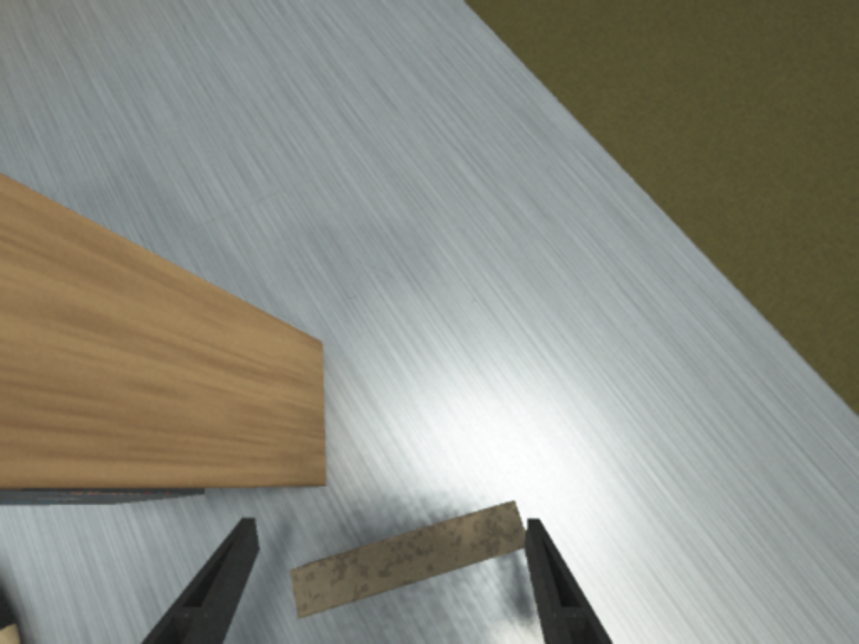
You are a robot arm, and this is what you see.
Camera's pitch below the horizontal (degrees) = 70
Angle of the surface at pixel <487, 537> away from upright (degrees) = 90
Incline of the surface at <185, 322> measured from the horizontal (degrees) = 76
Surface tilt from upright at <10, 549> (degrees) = 90
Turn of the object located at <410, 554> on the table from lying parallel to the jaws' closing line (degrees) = 16
